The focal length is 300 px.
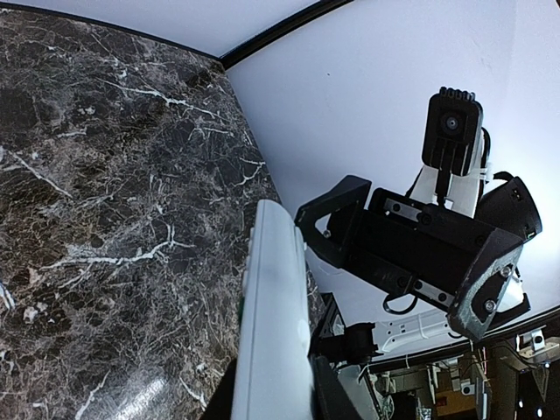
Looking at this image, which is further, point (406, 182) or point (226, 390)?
point (406, 182)

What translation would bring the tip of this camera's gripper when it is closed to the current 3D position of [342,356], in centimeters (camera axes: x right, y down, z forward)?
(14.9, 25.9, 49.4)

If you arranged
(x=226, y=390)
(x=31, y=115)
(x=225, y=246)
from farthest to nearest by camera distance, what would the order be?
(x=225, y=246)
(x=31, y=115)
(x=226, y=390)

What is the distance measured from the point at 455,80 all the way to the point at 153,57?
2.199 feet

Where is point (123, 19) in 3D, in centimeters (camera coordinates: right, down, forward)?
(-27.2, -35.1, 42.6)

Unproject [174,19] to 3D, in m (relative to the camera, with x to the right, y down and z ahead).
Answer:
(-0.199, -0.388, 0.501)

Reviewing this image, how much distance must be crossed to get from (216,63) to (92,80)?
415 mm

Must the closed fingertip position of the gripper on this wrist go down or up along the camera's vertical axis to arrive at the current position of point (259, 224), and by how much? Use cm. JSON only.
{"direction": "up", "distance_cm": 4.8}

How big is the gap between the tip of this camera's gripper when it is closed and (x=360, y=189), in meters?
0.14

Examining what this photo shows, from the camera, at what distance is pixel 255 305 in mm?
84

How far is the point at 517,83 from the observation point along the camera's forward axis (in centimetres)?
51.8

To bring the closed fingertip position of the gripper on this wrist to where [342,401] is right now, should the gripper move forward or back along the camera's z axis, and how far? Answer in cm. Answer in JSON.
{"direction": "back", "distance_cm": 2.8}

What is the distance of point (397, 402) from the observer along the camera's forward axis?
118.05 inches

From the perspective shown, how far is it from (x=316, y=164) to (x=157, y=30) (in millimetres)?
504

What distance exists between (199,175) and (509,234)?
447mm

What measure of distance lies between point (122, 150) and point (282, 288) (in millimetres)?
352

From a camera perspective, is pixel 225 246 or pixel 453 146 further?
pixel 225 246

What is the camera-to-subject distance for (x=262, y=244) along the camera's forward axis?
0.374 ft

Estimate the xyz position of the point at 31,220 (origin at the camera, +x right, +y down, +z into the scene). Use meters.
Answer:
(-0.234, 0.008, 0.225)

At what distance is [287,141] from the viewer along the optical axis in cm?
78.7

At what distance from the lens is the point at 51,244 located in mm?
238

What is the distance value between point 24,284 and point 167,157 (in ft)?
0.93

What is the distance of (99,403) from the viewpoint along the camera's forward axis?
217mm

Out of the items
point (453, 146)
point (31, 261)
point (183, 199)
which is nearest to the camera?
point (453, 146)

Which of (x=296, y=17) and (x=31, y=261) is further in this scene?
(x=296, y=17)

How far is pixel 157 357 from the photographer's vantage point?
0.988 ft

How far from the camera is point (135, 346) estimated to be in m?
0.28
